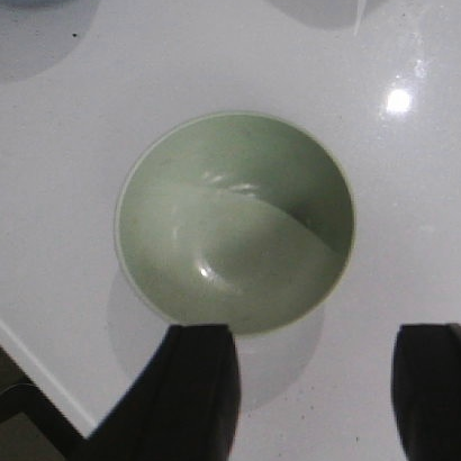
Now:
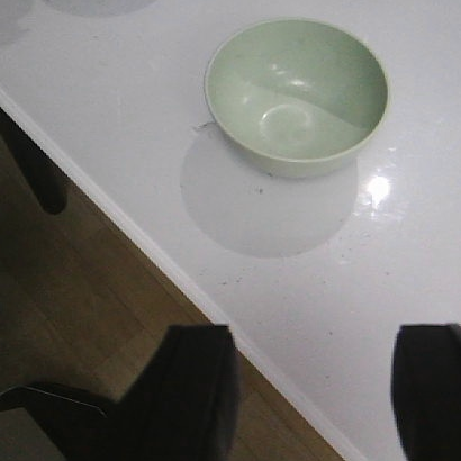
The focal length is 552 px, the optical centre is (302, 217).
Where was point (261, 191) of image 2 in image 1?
hidden
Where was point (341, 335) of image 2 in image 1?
out of view
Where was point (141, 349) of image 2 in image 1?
hidden
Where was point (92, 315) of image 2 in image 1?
hidden
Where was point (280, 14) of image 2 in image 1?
[230, 62]
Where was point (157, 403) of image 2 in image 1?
on the gripper
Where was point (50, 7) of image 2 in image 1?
out of view
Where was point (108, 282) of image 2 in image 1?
hidden
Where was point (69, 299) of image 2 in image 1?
hidden
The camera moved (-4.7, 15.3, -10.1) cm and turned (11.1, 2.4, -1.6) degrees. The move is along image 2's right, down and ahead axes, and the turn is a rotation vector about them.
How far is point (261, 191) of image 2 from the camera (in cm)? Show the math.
In image 1: hidden, so can't triangulate
Depth ≈ 42.2 cm
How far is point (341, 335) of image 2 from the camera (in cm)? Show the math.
In image 1: out of view, so can't triangulate
Depth ≈ 37.5 cm
